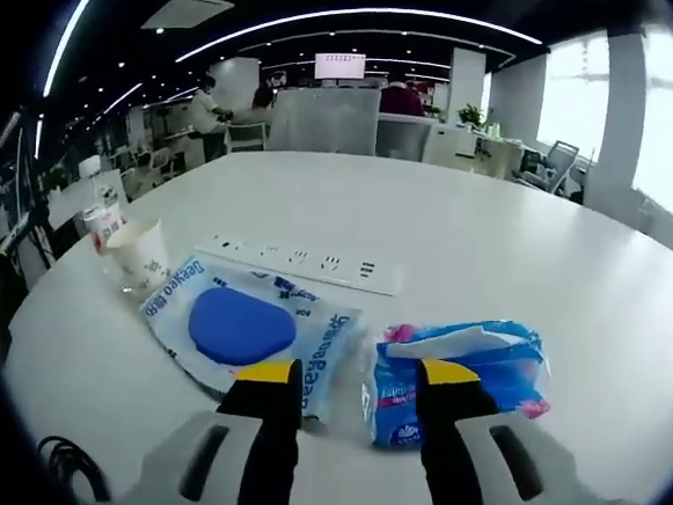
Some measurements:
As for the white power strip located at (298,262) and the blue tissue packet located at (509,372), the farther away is the white power strip.
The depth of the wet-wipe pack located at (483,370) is 0.13 m.
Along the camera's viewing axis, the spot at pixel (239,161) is 0.79 m out.
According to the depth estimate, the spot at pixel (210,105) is 2.65 m from the camera.
